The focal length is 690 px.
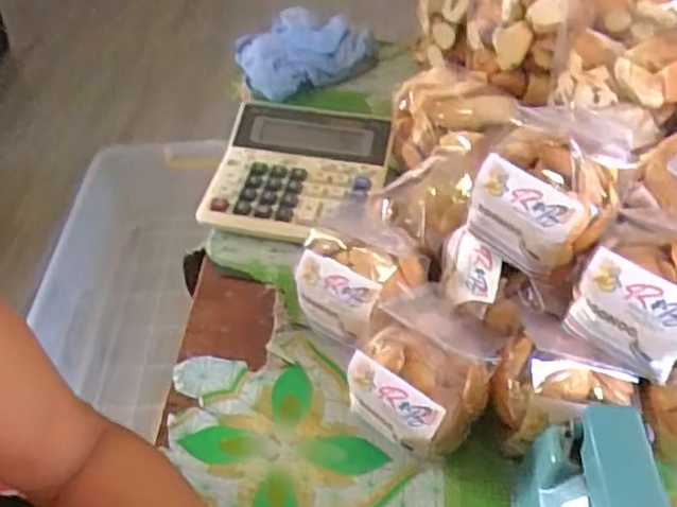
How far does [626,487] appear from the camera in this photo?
1.237 feet

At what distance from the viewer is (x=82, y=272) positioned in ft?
4.641

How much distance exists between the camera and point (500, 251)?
480 millimetres

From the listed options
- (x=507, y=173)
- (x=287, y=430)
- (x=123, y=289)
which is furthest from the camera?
(x=123, y=289)

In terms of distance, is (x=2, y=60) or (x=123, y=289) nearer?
(x=123, y=289)

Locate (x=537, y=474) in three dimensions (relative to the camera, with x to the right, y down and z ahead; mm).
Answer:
(121, 135, 419)

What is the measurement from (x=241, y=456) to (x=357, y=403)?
90 mm

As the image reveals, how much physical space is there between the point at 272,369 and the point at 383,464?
0.370ft

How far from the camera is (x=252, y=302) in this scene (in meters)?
0.581

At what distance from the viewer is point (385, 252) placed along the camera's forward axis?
0.516 m

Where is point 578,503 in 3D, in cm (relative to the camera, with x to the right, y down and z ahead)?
(13.9, 14.5, 39.8)

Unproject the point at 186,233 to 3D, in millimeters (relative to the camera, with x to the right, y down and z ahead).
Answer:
(-327, -42, 1477)

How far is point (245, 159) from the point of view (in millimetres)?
682

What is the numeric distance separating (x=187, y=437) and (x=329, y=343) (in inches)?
5.24

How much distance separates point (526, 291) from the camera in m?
0.499

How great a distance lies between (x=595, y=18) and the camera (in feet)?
2.072

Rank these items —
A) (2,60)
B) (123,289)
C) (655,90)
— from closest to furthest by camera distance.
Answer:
(655,90)
(123,289)
(2,60)

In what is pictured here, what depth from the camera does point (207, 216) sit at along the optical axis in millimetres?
635

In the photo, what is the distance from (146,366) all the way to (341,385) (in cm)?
82.7

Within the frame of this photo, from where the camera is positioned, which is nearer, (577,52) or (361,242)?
(361,242)

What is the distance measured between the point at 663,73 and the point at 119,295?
111.3 centimetres

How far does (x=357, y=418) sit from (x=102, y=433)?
179mm
